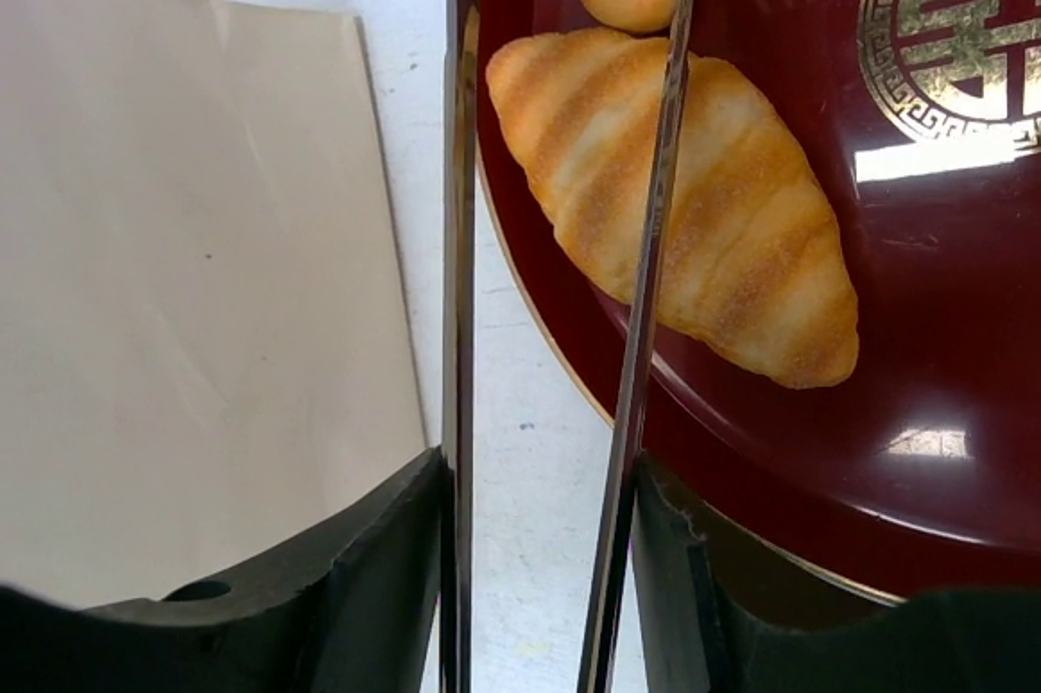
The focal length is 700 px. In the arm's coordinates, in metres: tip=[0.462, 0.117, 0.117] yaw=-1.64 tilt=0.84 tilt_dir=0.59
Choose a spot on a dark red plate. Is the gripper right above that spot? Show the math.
Dark red plate: at (973, 457)
Going straight down, the gripper lands at: (718, 378)
Offset right in the image ≈ 0.074 m
Offset up in the image ≈ -0.013 m
Image right, in the arm's axes = (cos(yaw), sin(yaw)) = (cos(-1.64), sin(-1.64)) = (-0.069, -0.998)
Image up, in the arm's axes = (-sin(yaw), cos(yaw)) = (0.998, -0.069)
Move = offset right × image right + offset up × image up = 0.074 × (-0.069, -0.998) + (-0.013) × (0.998, -0.069) = (-0.018, -0.073) m
Target = tip + move = (0.462, 0.117) + (-0.018, -0.073) = (0.444, 0.044) m
Length of the move = √((-0.018)² + (-0.073)²) = 0.075 m
Lined up (within 0.02 m)? 0.075 ≥ 0.02, so no
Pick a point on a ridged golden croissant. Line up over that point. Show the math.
Ridged golden croissant: at (755, 276)
Going straight down, the gripper lands at: (718, 378)
Offset right in the image ≈ 0.022 m
Offset up in the image ≈ 0.036 m
Image right, in the arm's axes = (cos(yaw), sin(yaw)) = (cos(-1.64), sin(-1.64)) = (-0.069, -0.998)
Image up, in the arm's axes = (-sin(yaw), cos(yaw)) = (0.998, -0.069)
Move = offset right × image right + offset up × image up = 0.022 × (-0.069, -0.998) + 0.036 × (0.998, -0.069) = (0.034, -0.024) m
Target = tip + move = (0.462, 0.117) + (0.034, -0.024) = (0.496, 0.093) m
Length of the move = √(0.034² + (-0.024)²) = 0.042 m
Lined up to begin with (within 0.02 m)? 0.042 ≥ 0.02, so no
